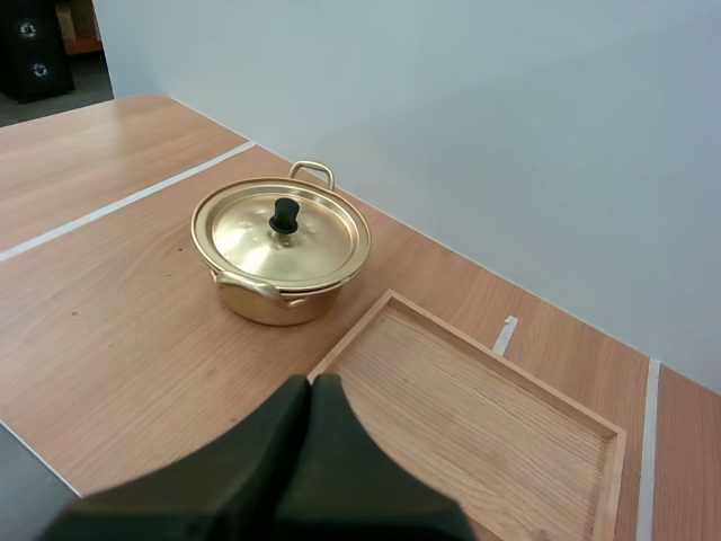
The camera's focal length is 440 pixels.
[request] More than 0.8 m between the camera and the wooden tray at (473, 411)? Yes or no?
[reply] no
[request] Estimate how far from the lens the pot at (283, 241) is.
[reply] The depth is 0.402 m.
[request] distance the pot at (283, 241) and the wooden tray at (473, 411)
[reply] About 0.231 m apart.
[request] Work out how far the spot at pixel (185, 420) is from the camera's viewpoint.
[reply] Roughly 0.340 m.
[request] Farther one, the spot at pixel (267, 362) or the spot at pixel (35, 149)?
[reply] The spot at pixel (35, 149) is further.
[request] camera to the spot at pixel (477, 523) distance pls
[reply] I'd say 0.311 m.
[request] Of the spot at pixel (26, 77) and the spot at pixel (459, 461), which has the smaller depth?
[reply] The spot at pixel (459, 461) is nearer.
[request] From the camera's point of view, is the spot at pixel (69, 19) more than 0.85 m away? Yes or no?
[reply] yes
